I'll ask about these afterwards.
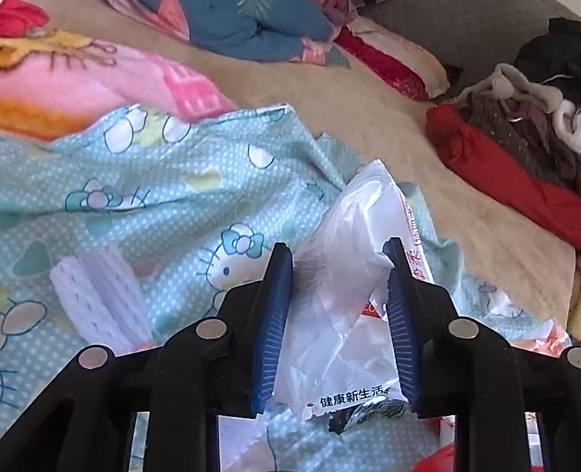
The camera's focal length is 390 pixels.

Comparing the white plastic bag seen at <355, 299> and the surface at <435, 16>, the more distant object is the surface at <435, 16>.
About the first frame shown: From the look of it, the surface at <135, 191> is 30.2 cm from the camera.
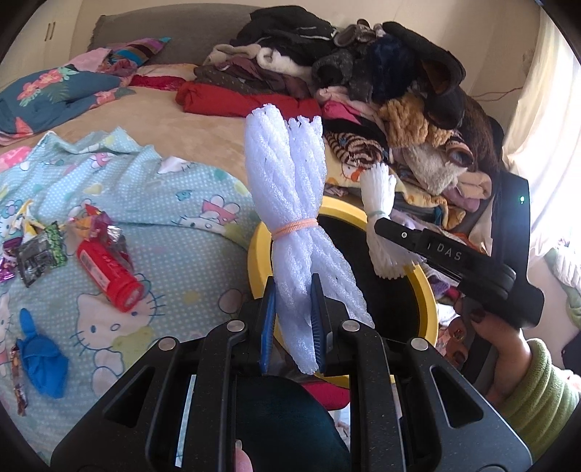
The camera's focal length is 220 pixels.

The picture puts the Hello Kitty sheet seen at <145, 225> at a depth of 23.6 cm.
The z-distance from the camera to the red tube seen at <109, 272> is 15.1 cm.
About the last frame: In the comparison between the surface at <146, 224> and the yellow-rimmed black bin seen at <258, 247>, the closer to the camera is the yellow-rimmed black bin seen at <258, 247>.
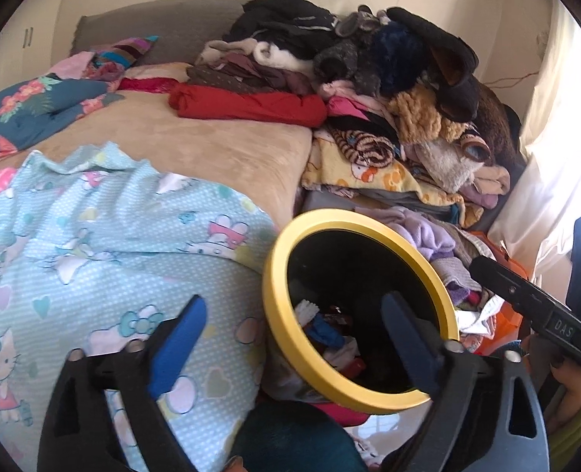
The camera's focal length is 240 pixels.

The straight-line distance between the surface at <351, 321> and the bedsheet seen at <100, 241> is 44.0 cm.
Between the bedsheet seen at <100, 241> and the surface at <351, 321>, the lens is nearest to the bedsheet seen at <100, 241>.
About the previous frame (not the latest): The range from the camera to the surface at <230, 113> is 63.9 cm.
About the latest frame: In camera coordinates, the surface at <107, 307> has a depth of 17.8 cm.
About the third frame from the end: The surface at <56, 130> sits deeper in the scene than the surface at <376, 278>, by 19.4 cm.
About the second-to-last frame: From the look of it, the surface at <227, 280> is 23.6 cm from the camera.
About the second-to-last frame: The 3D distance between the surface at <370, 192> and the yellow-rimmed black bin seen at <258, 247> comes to 14.3 cm.
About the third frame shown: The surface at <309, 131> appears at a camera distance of 82.9 cm.
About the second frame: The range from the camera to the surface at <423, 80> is 56.2 cm.
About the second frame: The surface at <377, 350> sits 6.1 cm from the camera.
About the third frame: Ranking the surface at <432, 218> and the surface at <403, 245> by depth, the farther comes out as the surface at <432, 218>.
